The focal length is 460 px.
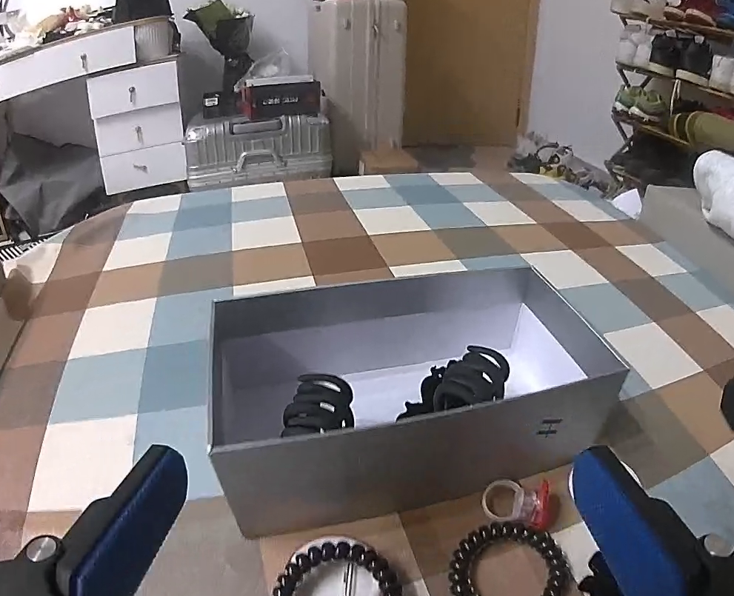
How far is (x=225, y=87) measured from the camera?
1.71m

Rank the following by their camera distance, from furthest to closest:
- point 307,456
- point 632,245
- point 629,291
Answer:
point 632,245, point 629,291, point 307,456

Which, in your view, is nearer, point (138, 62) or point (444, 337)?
point (444, 337)

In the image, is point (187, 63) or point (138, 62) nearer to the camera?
point (138, 62)

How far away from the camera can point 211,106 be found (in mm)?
1358

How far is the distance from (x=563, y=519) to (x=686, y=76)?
4.847 ft

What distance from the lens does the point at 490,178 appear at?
23.35 inches

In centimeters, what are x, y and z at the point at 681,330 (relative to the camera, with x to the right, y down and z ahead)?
(26.1, 2.4, 31.3)

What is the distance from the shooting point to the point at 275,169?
1.41 m

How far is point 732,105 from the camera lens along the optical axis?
100.4 centimetres

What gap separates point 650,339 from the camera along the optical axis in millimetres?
303

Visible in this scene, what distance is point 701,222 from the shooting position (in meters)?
0.40

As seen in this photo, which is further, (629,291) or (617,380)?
(629,291)

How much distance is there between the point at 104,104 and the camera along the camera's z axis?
131.3cm

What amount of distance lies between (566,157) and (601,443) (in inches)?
79.80

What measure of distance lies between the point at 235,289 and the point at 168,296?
55 millimetres

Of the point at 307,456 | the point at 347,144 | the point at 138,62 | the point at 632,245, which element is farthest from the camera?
the point at 347,144

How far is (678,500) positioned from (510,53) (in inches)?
96.14

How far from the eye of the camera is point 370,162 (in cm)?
150.3

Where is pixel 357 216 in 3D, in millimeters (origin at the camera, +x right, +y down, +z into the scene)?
(-10, -84, 465)

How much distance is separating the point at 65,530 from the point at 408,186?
1.632 ft

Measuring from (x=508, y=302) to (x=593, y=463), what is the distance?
17.7 centimetres

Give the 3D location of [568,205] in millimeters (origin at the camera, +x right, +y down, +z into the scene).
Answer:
(252, -119, 527)
